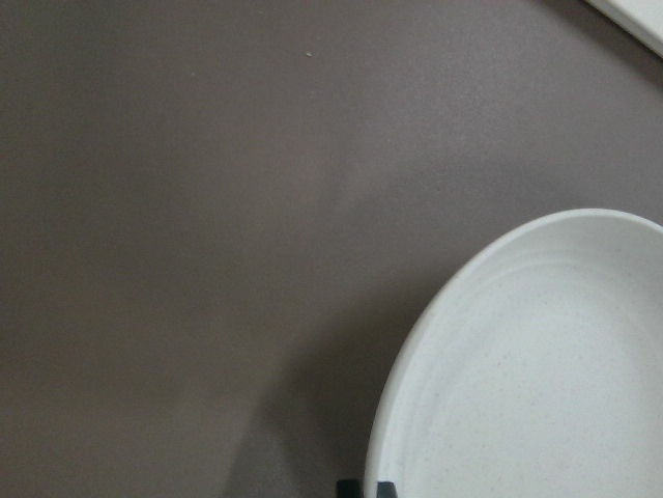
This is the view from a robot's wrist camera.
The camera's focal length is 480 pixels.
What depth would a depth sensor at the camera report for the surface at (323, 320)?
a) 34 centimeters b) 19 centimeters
b

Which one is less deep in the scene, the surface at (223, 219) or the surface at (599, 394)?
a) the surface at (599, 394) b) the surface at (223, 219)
b

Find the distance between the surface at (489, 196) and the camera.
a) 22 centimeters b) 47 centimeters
a

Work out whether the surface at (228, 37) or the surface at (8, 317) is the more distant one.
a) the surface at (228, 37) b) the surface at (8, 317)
a

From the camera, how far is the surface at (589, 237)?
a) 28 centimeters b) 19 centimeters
b

